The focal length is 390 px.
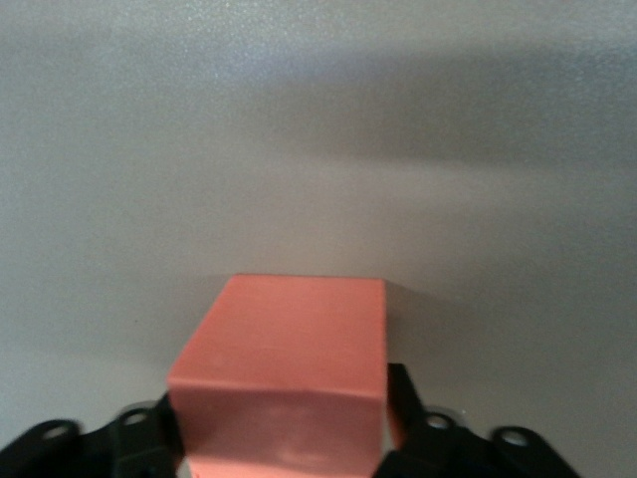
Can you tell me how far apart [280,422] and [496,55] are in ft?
0.403

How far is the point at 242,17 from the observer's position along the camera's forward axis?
0.382ft

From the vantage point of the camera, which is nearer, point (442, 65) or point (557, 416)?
point (442, 65)

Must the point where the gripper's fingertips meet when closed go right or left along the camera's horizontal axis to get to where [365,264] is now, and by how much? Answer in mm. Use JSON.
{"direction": "right", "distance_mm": 27}

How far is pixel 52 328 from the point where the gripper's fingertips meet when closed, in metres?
0.121

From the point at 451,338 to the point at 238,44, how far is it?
0.434ft

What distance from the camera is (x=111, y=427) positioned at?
10.8 centimetres

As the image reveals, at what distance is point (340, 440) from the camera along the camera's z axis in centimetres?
10.9

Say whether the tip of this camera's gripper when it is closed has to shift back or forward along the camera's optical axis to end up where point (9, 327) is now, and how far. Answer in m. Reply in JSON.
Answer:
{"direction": "forward", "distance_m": 0.021}

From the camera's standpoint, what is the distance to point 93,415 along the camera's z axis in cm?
20.6

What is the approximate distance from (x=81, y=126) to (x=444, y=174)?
0.129 meters

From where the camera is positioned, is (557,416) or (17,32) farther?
(557,416)

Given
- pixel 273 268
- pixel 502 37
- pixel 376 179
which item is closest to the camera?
pixel 502 37

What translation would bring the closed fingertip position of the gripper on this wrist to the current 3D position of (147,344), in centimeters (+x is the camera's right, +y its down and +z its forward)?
(-7.0, -1.5, 1.4)

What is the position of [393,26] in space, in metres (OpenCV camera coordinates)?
(0.021, -0.064, 0.112)

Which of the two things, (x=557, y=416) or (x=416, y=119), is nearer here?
(x=416, y=119)

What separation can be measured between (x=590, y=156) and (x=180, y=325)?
168 millimetres

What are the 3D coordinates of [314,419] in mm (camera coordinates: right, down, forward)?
(-2, 49, 107)

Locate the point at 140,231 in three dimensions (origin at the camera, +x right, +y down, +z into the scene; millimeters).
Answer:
(-72, -5, 153)

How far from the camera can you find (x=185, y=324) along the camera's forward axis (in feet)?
0.558

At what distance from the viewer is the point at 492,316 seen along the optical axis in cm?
14.9

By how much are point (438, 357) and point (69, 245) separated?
161 millimetres

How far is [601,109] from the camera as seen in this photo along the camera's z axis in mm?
114

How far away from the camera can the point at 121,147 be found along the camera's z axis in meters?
0.139

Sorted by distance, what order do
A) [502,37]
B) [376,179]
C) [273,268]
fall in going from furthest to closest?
[273,268] > [376,179] > [502,37]

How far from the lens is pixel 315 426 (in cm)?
10.8

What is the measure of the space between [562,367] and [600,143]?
0.090 m
